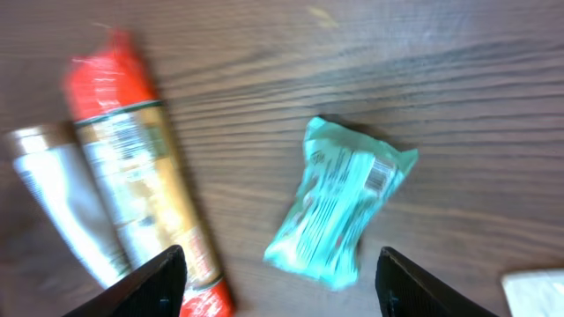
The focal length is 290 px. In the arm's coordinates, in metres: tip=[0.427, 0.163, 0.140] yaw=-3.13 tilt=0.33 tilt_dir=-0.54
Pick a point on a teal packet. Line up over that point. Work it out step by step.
Teal packet: pixel (357, 168)
Where the gripper would land: (326, 163)
Gap right in the picture ≈ 0.022 m
Gap up in the picture ≈ -0.001 m
Picture right, in the arm's axes = (cos(yaw), sin(yaw)) = (cos(-3.13), sin(-3.13)) = (-1.000, -0.012)
Picture up, in the arm's axes = (-sin(yaw), cos(yaw)) = (0.012, -1.000)
Move = gap right * picture right + gap up * picture up = 0.022 * (-1.000, -0.012) + (-0.001) * (0.012, -1.000) = (-0.022, 0.001) m
New position = tip + move = (0.427, 0.163) + (-0.022, 0.001) = (0.405, 0.164) m
Distance to move = sqrt((-0.022)^2 + 0.001^2) = 0.022 m
Lined up before the move (within 0.02 m)? 0.022 >= 0.02, so no
